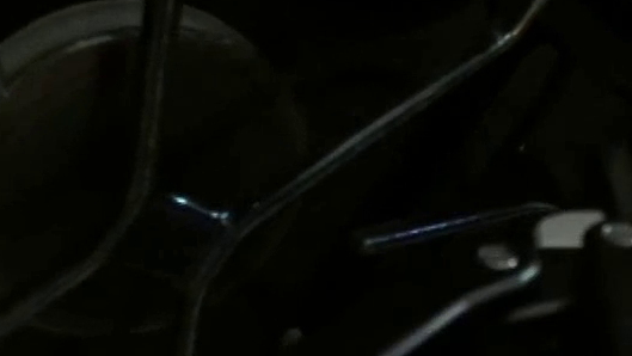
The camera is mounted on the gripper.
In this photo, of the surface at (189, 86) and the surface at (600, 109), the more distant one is the surface at (600, 109).
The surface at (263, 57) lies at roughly 23.4 cm from the camera.
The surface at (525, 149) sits 28.7 cm from the camera.
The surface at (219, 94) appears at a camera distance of 23.2 cm.
